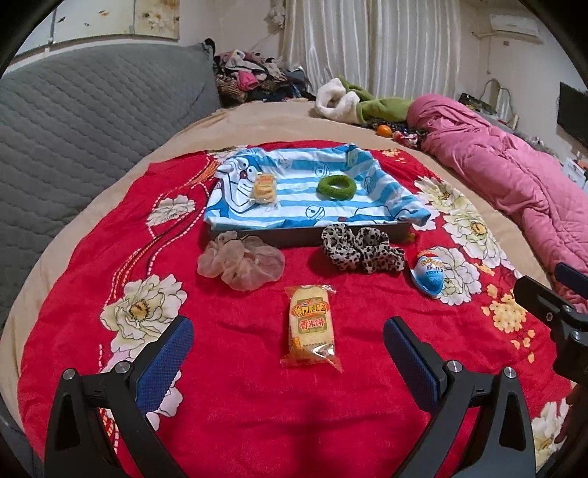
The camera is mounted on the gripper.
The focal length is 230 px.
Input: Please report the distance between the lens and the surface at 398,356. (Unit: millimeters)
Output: It's about 89 millimeters away.
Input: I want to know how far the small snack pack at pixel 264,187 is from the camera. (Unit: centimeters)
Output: Roughly 38.4 centimeters from the viewpoint.
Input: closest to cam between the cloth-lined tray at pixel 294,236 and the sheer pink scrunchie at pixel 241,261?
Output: It looks like the sheer pink scrunchie is nearer.
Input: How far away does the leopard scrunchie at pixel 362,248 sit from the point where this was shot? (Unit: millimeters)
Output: Its depth is about 273 millimeters.
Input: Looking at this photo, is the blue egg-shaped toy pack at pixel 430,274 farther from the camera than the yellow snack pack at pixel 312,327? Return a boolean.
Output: True
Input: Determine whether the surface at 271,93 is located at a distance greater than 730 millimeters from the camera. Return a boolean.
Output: True
